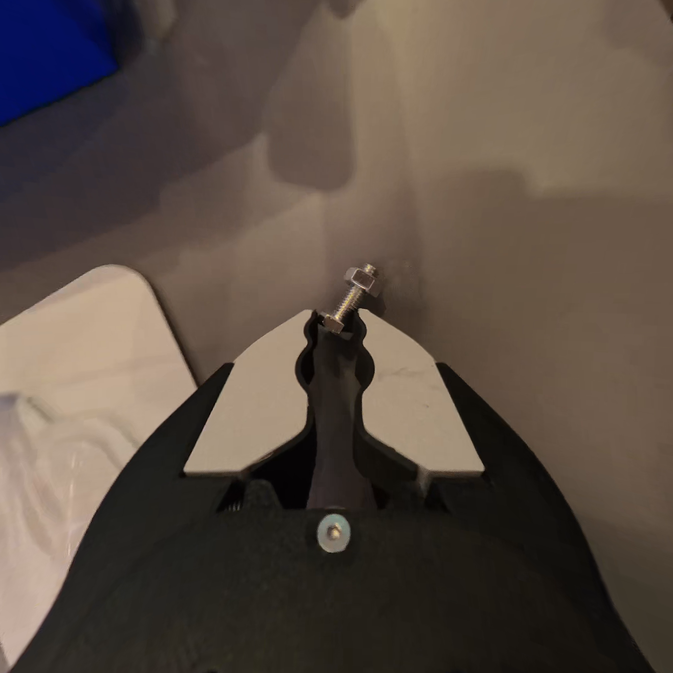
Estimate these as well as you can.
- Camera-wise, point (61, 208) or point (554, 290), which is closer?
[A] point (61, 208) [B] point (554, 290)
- B
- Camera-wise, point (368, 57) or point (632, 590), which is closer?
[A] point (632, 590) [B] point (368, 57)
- A
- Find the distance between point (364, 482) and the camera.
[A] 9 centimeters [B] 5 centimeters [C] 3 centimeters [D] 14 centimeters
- D
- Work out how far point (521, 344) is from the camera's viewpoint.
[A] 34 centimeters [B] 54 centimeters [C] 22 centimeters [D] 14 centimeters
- D
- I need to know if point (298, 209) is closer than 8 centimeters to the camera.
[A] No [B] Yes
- A
